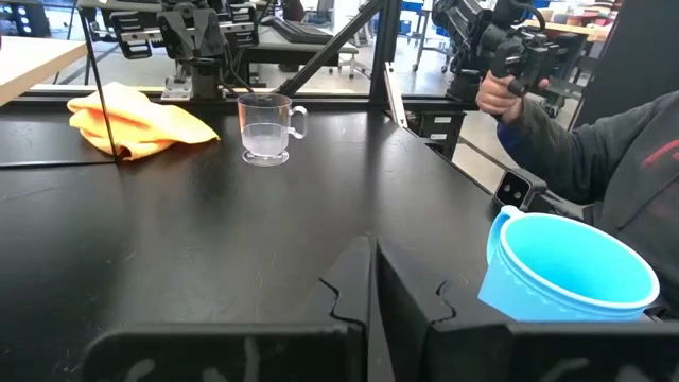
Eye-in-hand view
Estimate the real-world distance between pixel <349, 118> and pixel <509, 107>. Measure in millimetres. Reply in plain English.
As the crow flies, pixel <349, 118> to pixel <509, 107> is 294 millimetres.

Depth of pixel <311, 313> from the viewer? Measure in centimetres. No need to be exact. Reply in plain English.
Pixel <311, 313> has a depth from the camera of 6 centimetres.

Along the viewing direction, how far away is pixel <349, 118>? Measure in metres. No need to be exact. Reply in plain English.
The depth of pixel <349, 118> is 0.70 metres.

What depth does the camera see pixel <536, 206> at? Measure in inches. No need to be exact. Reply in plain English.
Along the camera's viewing axis, pixel <536, 206> is 16 inches out.

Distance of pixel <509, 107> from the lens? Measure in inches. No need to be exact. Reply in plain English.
In this image, the depth of pixel <509, 107> is roughly 23 inches.

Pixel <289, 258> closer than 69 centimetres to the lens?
yes

